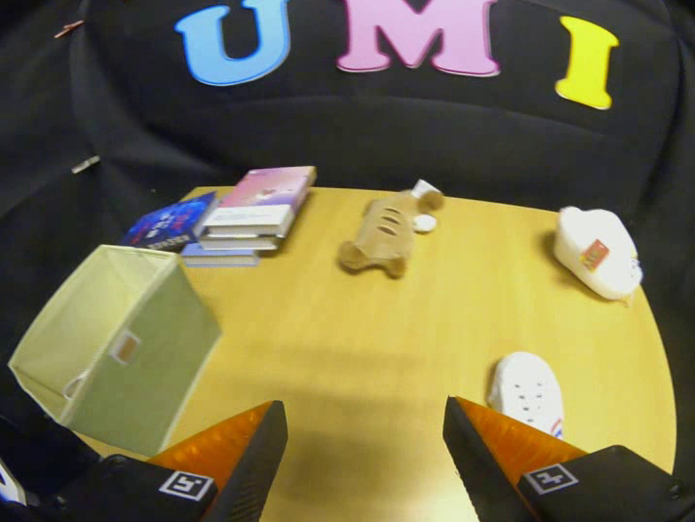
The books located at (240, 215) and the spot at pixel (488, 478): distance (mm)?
576
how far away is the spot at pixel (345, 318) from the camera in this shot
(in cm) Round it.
47
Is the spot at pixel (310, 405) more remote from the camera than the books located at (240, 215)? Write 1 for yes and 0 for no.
0
